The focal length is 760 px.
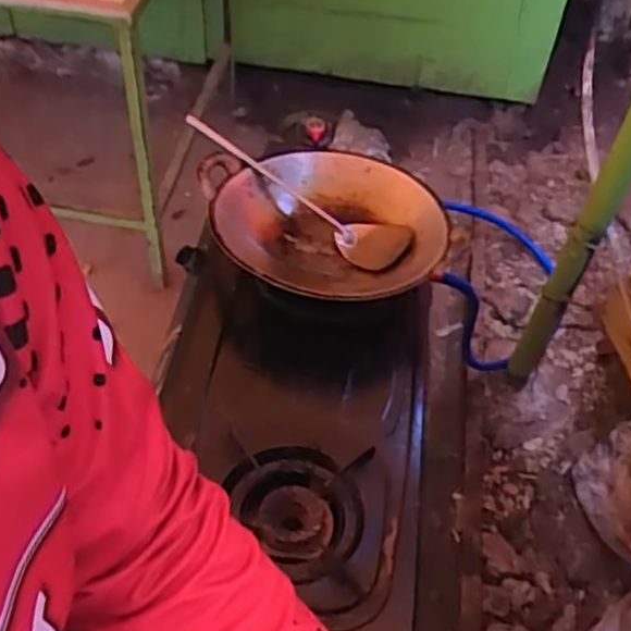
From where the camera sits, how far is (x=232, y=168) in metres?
1.042

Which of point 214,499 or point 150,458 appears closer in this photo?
point 150,458

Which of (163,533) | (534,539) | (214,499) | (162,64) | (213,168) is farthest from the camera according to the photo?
(162,64)

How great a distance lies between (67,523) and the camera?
29.9cm

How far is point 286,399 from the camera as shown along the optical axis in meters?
0.981

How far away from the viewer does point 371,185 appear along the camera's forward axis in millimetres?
1105

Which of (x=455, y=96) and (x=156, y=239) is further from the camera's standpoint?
(x=455, y=96)

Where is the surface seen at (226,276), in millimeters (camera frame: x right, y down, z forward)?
(-119, -52, 1028)

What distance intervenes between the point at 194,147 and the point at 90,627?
1493 millimetres

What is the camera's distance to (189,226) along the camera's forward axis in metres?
1.869

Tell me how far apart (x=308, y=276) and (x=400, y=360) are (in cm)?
17.6

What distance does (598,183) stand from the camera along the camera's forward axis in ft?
4.280

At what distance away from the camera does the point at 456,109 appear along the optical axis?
2.047m

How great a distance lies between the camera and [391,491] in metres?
0.882

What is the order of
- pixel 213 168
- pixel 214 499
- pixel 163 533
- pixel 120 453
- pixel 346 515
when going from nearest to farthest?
pixel 120 453
pixel 163 533
pixel 214 499
pixel 346 515
pixel 213 168

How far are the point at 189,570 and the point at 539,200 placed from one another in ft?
6.013

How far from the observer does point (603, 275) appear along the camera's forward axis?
1.884m

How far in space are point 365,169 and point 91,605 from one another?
2.723ft

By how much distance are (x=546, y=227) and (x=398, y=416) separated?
3.876 ft

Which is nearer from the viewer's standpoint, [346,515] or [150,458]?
[150,458]

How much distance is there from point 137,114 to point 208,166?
1.607 feet

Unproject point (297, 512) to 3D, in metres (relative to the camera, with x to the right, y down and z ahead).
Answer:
(-0.020, 0.227, 0.869)

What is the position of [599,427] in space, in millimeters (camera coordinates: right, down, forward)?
(632, 248, 1652)
